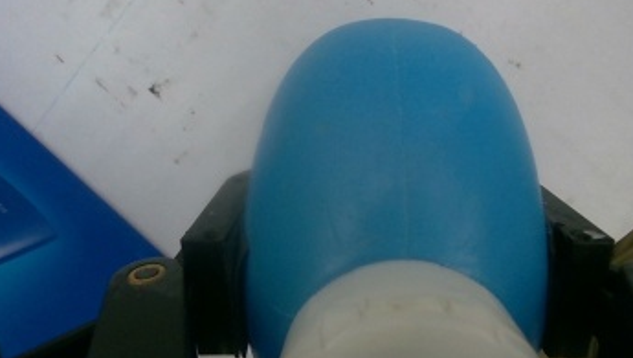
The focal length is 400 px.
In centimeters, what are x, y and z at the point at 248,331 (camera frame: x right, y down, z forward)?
(-1.4, 3.2, 8.4)

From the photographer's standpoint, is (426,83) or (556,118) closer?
(426,83)

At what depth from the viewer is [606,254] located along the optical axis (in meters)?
0.07

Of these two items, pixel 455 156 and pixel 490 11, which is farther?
pixel 490 11

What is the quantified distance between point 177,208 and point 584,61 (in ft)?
0.82

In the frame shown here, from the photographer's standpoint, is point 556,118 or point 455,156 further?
point 556,118

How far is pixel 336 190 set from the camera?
76mm

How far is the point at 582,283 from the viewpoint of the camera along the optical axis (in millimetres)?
74

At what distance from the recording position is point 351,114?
0.08m

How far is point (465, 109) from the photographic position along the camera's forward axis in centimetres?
8.2

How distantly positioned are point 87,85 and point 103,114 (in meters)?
0.02

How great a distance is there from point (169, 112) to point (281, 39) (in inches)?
3.10

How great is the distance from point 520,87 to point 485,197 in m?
0.17

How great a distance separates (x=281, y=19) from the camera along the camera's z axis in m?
0.22

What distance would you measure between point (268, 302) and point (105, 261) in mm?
181

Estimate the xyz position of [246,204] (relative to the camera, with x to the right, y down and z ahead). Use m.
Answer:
(-0.015, 0.006, 0.089)

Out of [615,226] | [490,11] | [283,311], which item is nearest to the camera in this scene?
[283,311]

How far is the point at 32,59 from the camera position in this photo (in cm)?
23.8

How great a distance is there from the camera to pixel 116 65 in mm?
234

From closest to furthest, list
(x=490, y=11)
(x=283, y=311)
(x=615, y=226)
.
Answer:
(x=283, y=311) → (x=490, y=11) → (x=615, y=226)

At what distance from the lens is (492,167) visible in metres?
0.08

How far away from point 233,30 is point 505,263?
19.7cm

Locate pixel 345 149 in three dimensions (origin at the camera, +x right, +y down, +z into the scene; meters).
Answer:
(0.006, -0.006, 0.078)
